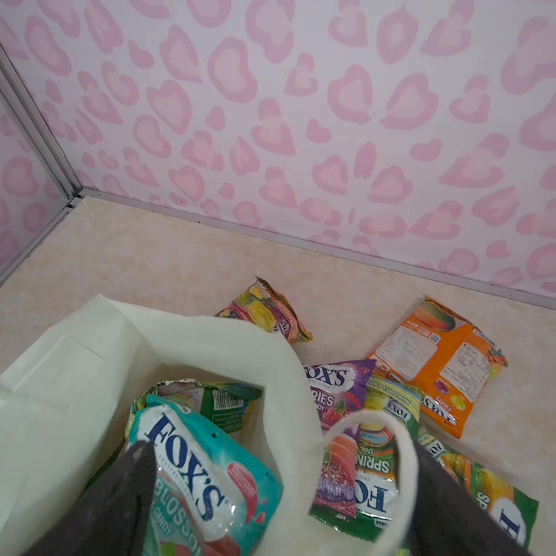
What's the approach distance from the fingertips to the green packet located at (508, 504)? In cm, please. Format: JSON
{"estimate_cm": 13.3}
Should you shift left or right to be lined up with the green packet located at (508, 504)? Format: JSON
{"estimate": "right"}
